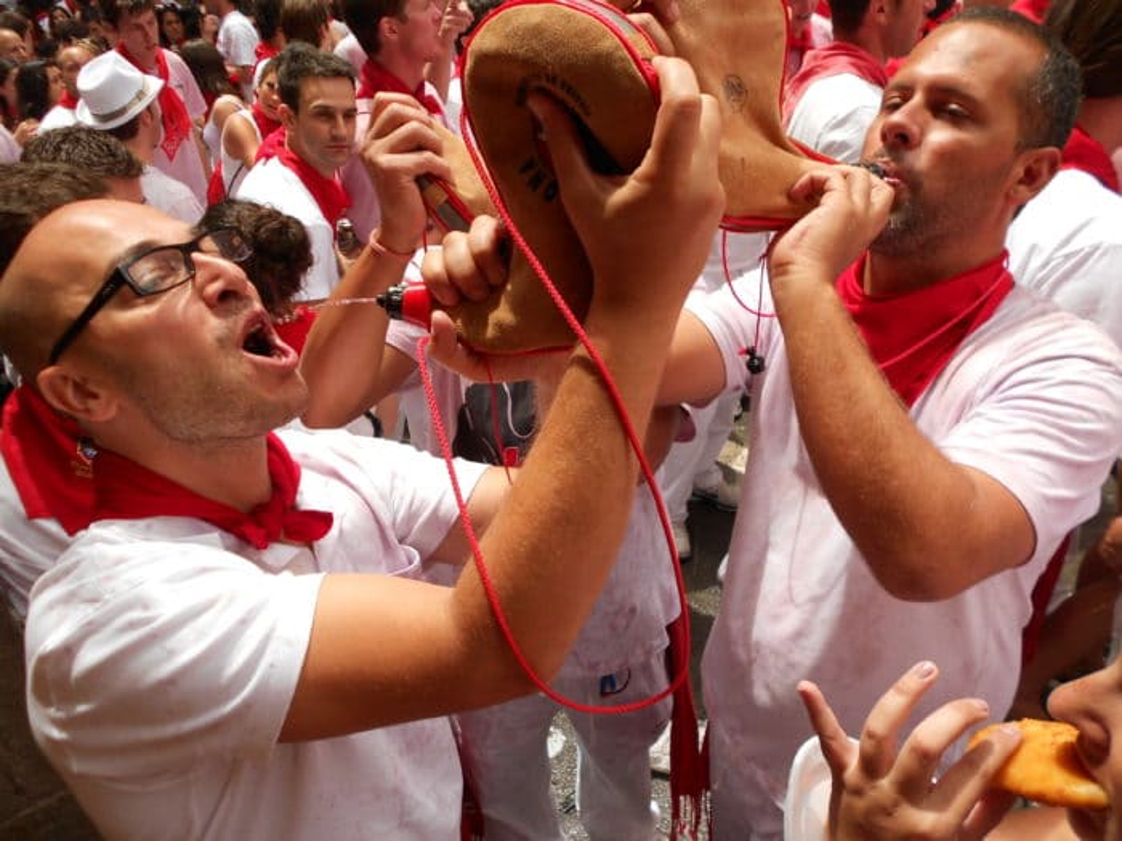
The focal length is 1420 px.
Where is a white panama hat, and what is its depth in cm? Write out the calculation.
Position in the image: (113, 92)
Edges: (74, 111), (161, 79)
Span in the image = sqrt((161 - 74)^2 + (111 - 79)^2) = 93 px
Actual span: about 27.0 cm
Depth = focal length * actual span / span in the image = 1420 * 27.0 / 93 = 412.3 cm
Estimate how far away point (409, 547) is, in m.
1.986
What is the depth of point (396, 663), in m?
1.488
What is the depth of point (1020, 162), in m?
1.975
